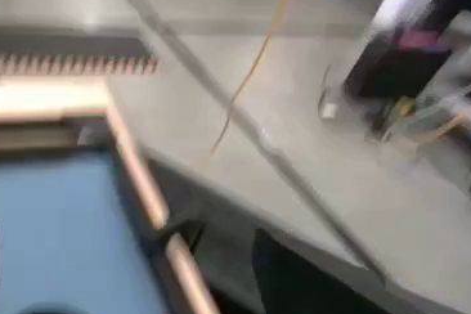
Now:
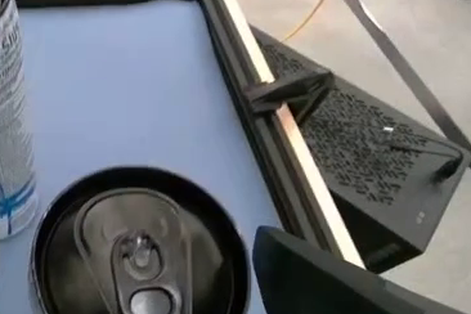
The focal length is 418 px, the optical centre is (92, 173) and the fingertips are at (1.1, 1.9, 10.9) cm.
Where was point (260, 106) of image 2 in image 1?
[156, 244]
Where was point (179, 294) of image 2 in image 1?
out of view
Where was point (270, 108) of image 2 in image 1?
[164, 246]
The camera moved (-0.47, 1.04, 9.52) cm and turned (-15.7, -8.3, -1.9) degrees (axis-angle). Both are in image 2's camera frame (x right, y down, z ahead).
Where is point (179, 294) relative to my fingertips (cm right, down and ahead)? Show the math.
In image 1: out of view, so can't triangulate
Estimated depth ≈ 10.3 cm
Right of the camera = (x - centre x) * depth / focal length = (179 - 92) * 10.3 / 418 = 2.1 cm
Down from the camera = (y - centre y) * depth / focal length = (294 - 173) * 10.3 / 418 = 3.0 cm
From the fingertips = (right, down, depth) - fingertips = (2.1, 3.0, 10.3) - (1.1, 1.9, 10.9) = (1.0, 1.1, -0.6) cm
Between the fingers? yes
